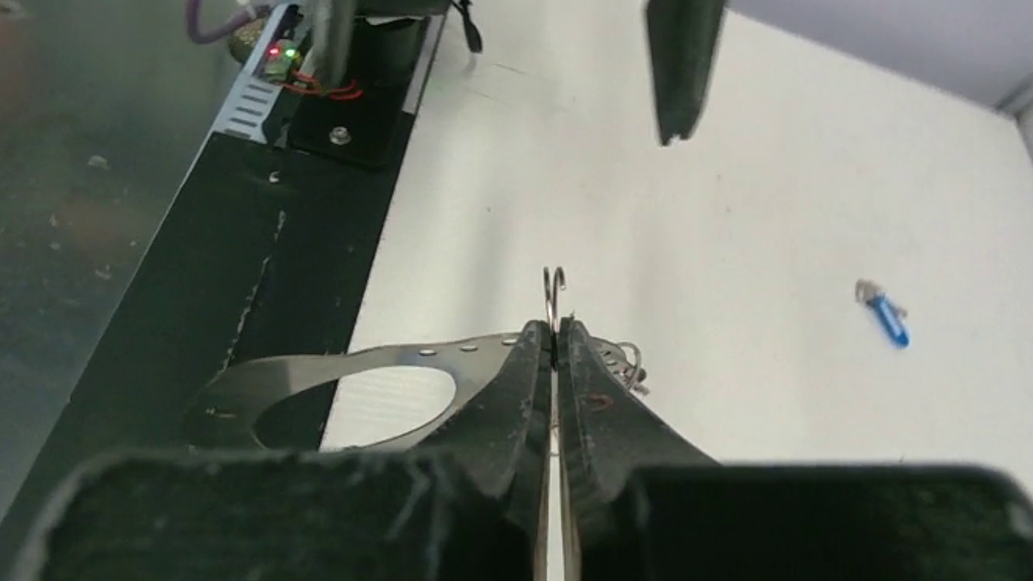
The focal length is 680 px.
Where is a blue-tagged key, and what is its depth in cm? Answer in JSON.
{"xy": [871, 297], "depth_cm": 57.8}
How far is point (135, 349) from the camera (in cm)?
37.1
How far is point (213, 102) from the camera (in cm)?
47.1
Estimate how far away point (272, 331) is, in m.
0.401
